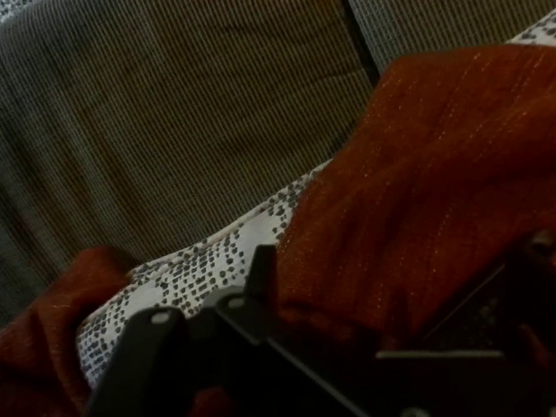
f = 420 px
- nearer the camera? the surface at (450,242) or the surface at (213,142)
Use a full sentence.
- Of the surface at (450,242) and the surface at (213,142), nearest the camera position is the surface at (450,242).
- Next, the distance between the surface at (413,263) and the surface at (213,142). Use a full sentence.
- In the real scene, the surface at (413,263) and the surface at (213,142) are separated by 29.7 cm, point to point.
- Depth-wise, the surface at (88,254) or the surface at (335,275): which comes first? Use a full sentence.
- Of the two, the surface at (88,254) and the surface at (335,275), the one nearest the camera is the surface at (335,275).
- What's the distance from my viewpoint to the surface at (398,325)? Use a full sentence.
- The surface at (398,325) appears at a camera distance of 24.6 cm.
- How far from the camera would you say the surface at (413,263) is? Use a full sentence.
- From the viewpoint of this photo, the surface at (413,263) is 25.1 cm away.
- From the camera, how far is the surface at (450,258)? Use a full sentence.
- The estimated depth of the surface at (450,258) from the camera is 25.0 cm.
